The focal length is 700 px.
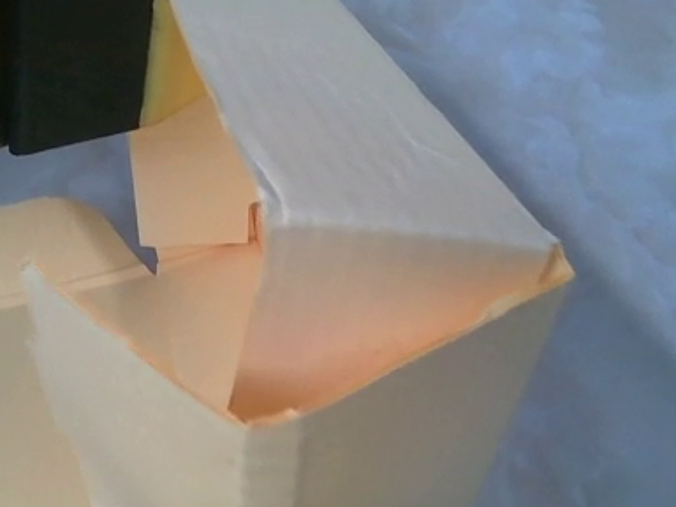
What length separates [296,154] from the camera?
0.096 metres

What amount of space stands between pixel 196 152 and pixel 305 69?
100mm

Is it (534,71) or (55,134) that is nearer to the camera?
(55,134)

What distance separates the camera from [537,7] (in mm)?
360

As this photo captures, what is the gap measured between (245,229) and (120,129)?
64 mm

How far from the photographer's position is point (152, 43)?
0.175 meters

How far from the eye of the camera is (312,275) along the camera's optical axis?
8.9cm

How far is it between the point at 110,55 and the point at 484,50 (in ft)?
0.706

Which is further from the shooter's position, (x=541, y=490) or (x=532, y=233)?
(x=541, y=490)

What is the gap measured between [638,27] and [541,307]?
0.301 metres

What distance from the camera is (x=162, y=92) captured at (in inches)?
7.24

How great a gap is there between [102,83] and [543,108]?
210mm

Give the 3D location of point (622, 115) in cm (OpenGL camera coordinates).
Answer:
(12.3, 5.9, -32.2)

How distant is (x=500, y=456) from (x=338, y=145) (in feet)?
0.536

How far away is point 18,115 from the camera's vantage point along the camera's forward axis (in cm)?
17.4

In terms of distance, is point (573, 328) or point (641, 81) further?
point (641, 81)

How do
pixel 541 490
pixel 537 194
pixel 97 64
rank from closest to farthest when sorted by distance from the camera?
pixel 97 64 < pixel 541 490 < pixel 537 194

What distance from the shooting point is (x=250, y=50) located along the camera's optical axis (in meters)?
0.121

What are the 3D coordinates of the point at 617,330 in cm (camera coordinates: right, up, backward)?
(10.1, -2.8, -26.0)

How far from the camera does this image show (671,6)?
364 millimetres

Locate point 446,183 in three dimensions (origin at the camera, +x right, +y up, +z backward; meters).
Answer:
(0.015, 0.009, -0.101)

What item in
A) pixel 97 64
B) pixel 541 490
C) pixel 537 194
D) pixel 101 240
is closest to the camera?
pixel 97 64

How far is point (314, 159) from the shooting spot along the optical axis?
96 mm
